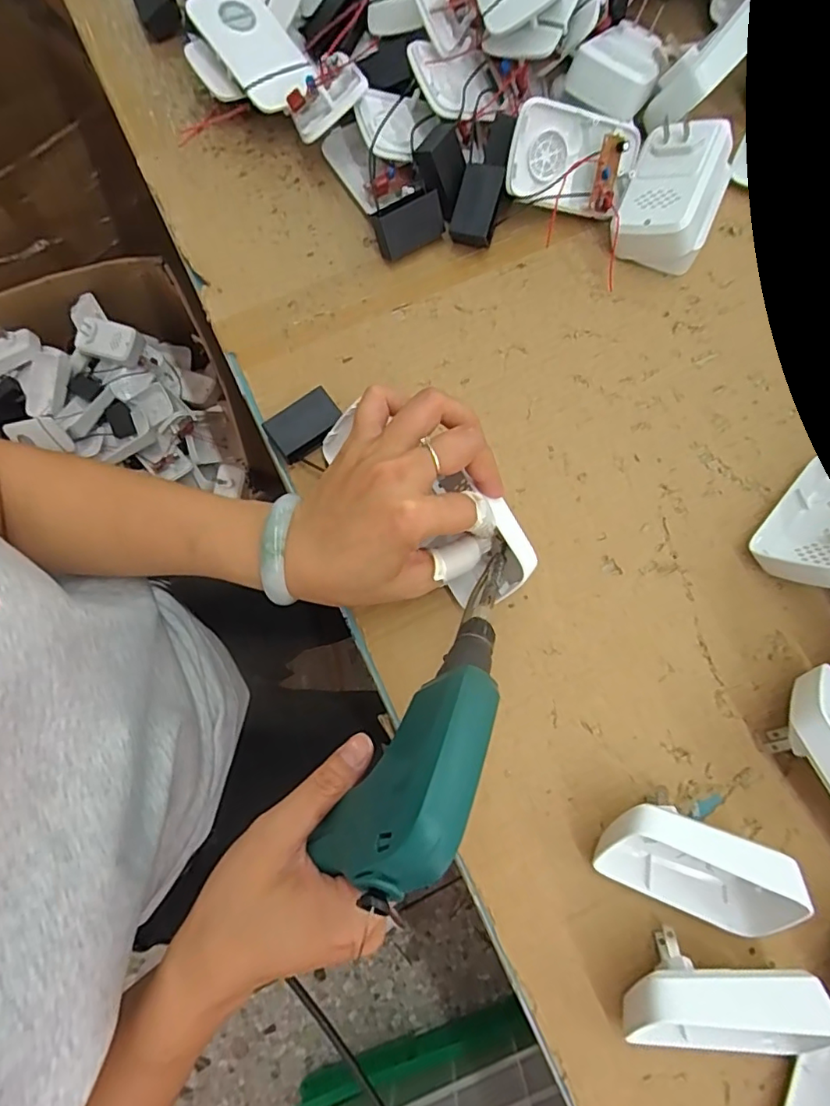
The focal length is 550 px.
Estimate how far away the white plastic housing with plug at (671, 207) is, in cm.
39.4
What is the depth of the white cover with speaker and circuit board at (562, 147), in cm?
38.7
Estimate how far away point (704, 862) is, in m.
0.269
